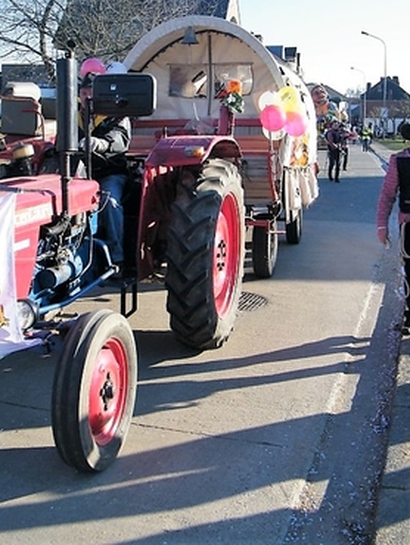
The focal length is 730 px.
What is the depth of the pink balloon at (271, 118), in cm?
788.3
